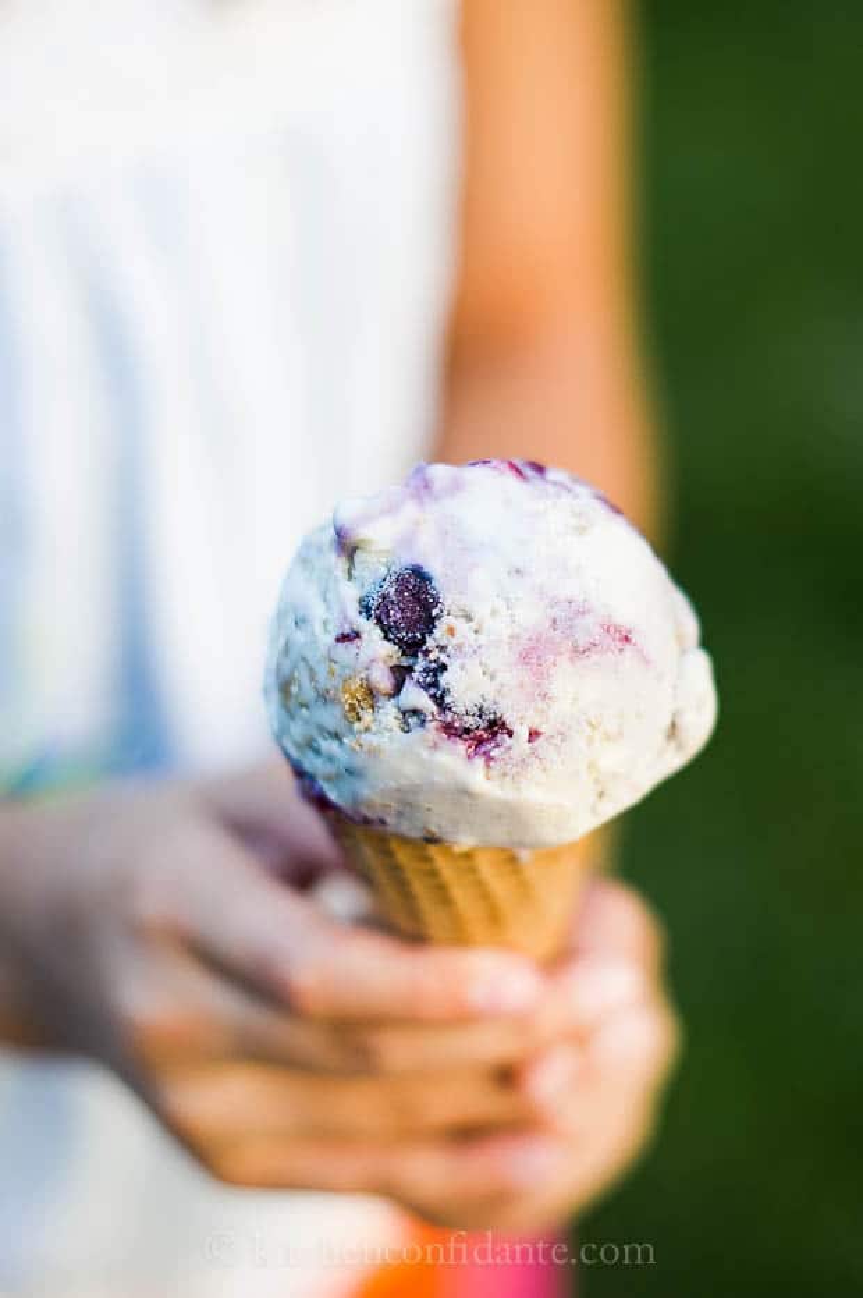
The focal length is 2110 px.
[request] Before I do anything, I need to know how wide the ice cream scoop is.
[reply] 6.4 cm
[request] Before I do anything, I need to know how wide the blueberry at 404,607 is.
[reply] 1.2 cm
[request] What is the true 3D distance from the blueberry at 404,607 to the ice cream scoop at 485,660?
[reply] 1.4 cm
